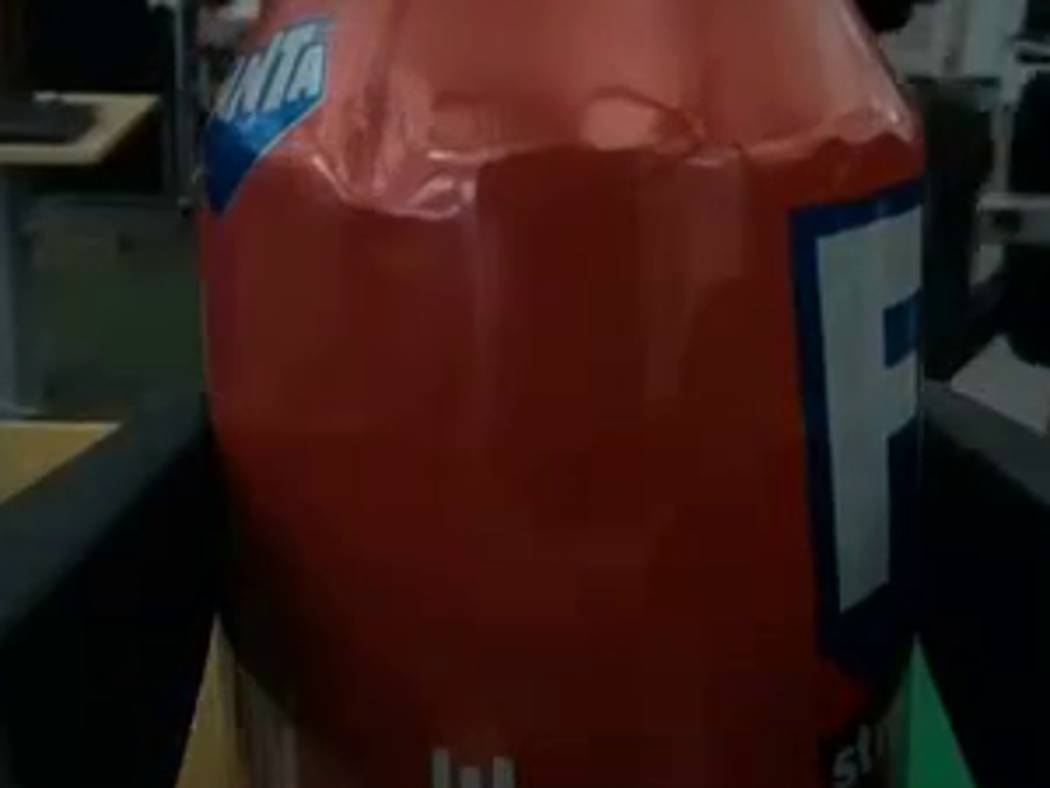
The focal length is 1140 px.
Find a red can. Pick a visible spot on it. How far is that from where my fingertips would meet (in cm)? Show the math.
Where the fingertips would meet: at (533, 447), depth ≈ 11.0 cm
Red can: at (565, 155), depth ≈ 7.6 cm
Forward = object depth − fingertip depth = 7.6 − 11.0 = -3.4 cm
Right of the fingertips ≈ -0.1 cm
Down from the fingertips ≈ -2.5 cm
Distance = √(forward² + right² + down²) = √((-3.4)² + (-0.1)² + (-2.5)²) = 4.2 cm
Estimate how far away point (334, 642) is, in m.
0.086
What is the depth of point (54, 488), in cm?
8.3
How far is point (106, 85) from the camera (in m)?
3.431
